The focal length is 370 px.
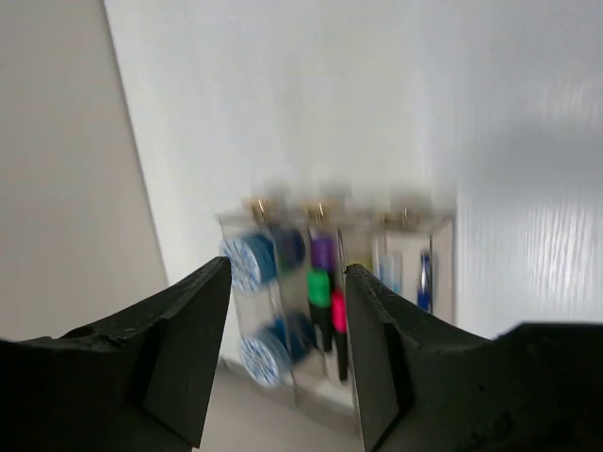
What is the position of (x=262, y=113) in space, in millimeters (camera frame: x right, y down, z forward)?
(-44, -131, 417)

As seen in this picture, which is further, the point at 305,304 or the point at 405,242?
the point at 305,304

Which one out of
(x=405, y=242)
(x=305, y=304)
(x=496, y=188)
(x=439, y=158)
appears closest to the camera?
(x=496, y=188)

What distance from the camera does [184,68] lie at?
0.478 metres

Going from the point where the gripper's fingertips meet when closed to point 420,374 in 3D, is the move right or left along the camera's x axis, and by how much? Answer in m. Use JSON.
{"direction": "right", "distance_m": 0.024}

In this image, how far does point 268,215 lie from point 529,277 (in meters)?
0.251

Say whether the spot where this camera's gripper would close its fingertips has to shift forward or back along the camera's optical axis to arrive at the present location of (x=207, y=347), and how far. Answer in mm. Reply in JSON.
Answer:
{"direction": "back", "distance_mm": 33}

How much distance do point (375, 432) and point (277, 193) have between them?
0.360 metres

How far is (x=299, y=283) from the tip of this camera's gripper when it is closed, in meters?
0.274

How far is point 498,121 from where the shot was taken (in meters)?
0.277

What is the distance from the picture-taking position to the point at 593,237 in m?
0.259

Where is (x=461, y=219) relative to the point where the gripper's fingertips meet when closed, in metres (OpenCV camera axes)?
(0.141, -0.025, 0.163)

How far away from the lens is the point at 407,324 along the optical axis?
8.4 centimetres

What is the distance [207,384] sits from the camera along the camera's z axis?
0.119m

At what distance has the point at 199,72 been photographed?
0.464 metres

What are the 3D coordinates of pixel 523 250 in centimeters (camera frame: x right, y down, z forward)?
(17.5, 1.7, 28.9)

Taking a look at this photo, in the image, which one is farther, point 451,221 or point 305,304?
point 305,304

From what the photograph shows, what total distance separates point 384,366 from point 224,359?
576 millimetres

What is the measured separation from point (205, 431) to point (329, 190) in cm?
39.3

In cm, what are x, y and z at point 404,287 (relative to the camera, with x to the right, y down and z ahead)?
(10.1, 5.7, 36.1)

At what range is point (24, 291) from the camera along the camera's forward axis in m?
0.482

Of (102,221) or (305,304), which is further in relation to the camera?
(102,221)

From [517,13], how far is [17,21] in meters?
0.566

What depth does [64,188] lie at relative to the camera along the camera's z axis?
515 mm

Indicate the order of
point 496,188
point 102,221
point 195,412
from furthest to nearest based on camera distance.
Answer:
point 102,221
point 496,188
point 195,412

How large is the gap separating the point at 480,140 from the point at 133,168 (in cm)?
51.5

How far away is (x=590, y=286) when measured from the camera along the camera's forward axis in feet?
0.879
